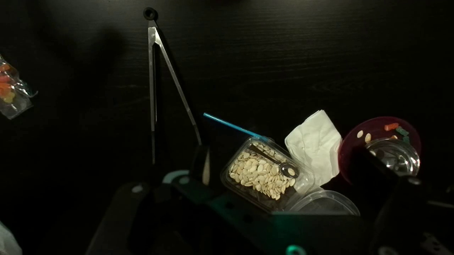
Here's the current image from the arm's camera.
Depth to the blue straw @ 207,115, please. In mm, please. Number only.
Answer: 588
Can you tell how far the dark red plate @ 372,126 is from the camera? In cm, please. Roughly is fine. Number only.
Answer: 58
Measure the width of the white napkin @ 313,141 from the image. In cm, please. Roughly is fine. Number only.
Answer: 11
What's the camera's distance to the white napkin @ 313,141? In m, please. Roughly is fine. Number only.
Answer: 0.60
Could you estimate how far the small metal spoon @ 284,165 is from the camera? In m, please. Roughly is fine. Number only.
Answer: 0.60
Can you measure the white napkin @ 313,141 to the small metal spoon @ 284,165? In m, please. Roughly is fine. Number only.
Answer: 0.09
